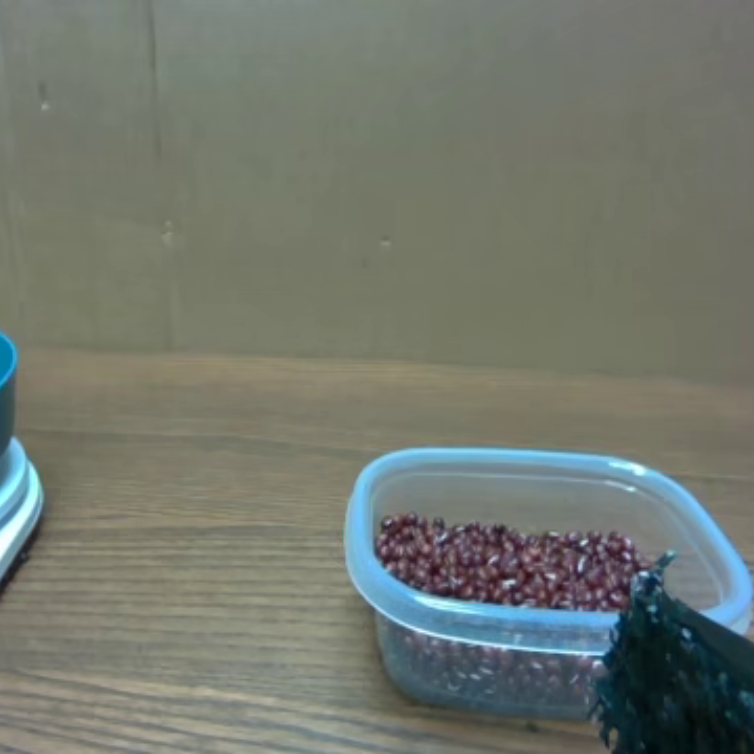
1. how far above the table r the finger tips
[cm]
18.6
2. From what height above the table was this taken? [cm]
25.8
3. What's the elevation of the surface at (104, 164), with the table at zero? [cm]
16.9
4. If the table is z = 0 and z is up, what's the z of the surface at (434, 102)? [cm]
22.2
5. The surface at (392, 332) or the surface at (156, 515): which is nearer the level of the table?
surface at (156, 515)
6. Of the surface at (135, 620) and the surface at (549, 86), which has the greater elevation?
surface at (549, 86)
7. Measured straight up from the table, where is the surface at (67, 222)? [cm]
11.8
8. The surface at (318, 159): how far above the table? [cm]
17.6
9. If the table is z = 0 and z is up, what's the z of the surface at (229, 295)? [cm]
5.5
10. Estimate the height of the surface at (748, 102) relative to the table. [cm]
22.5
